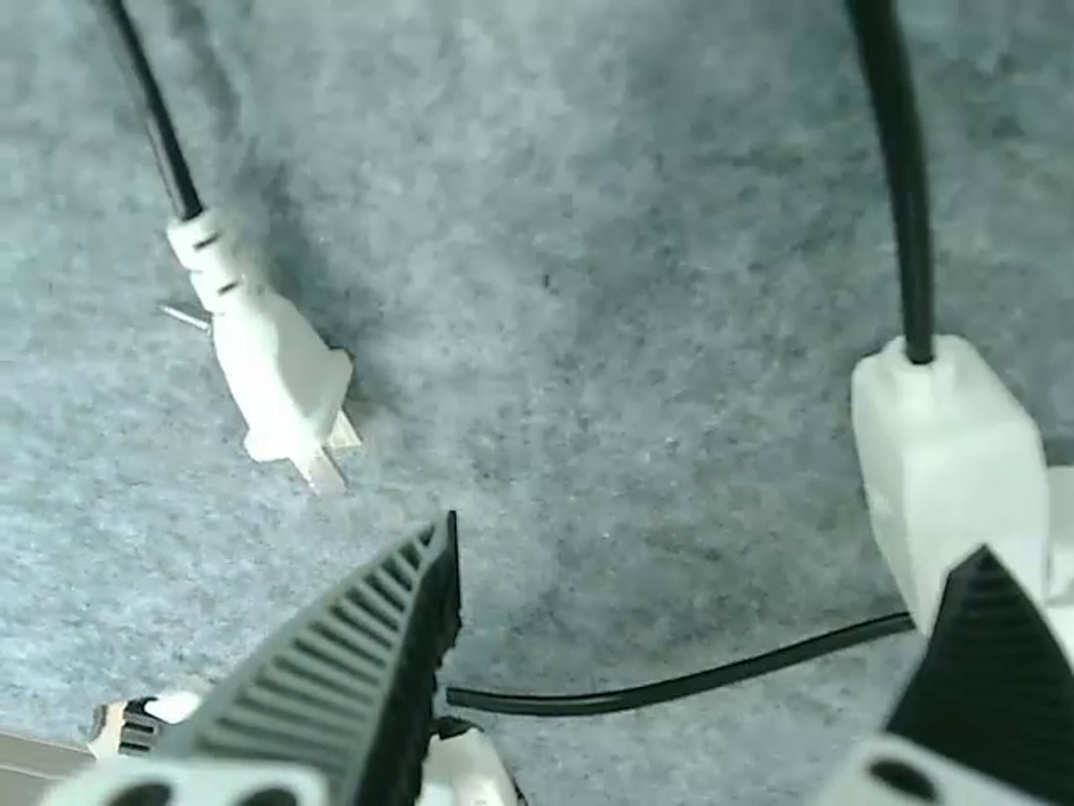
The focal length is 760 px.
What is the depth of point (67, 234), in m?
0.125
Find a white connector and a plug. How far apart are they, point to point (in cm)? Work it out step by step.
White connector: pixel (289, 382), depth ≈ 11.9 cm
Plug: pixel (948, 445), depth ≈ 11.0 cm
Gap in the image plane ≈ 9.9 cm
Depth gap = 11.9 - 11.0 = 0.9 cm
Straight-line distance = √(gap in the image plane² + depth gap²) = √(9.9² + 0.9²) = 9.9 cm
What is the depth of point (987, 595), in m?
0.095
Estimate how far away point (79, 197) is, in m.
0.120
